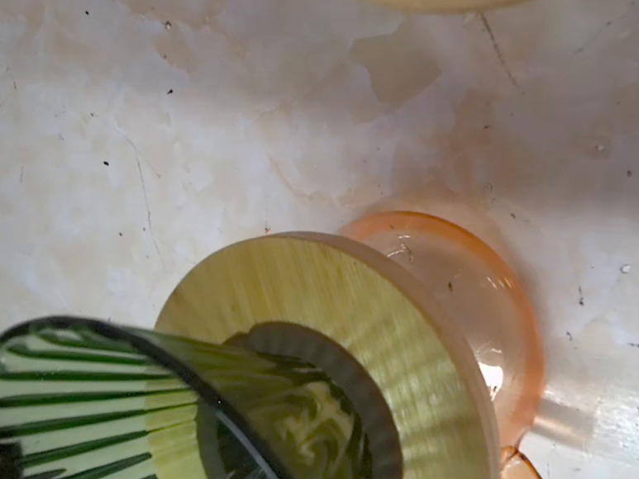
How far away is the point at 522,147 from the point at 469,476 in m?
0.119

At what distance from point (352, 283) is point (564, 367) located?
0.115 meters

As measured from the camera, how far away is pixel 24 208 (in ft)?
1.121

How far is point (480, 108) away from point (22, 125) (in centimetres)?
26.1

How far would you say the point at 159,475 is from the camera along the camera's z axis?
141mm

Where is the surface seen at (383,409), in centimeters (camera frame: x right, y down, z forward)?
(1.5, 3.7, 12.5)

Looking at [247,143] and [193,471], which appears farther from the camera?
[247,143]

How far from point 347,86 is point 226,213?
82mm

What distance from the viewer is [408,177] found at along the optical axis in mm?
219

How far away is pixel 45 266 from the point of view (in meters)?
0.340

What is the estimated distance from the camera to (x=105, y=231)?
31.0 cm

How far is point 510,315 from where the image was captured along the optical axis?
0.198m

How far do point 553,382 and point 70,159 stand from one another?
0.266m

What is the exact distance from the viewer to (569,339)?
7.67 inches

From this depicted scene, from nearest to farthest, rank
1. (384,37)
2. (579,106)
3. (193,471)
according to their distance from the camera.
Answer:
(193,471) < (579,106) < (384,37)

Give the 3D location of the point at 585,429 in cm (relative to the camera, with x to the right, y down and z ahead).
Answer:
(9.9, 6.6, 19.6)

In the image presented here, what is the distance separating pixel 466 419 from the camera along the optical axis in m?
0.116

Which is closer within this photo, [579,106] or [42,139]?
[579,106]

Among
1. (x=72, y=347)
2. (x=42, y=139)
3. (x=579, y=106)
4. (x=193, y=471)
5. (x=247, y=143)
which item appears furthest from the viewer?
(x=42, y=139)

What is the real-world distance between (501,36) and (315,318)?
0.408 ft

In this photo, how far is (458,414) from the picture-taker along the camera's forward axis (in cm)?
11.7

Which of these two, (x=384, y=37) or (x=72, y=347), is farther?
(x=384, y=37)

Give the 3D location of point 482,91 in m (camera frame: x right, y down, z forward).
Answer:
(0.060, -0.050, 0.201)
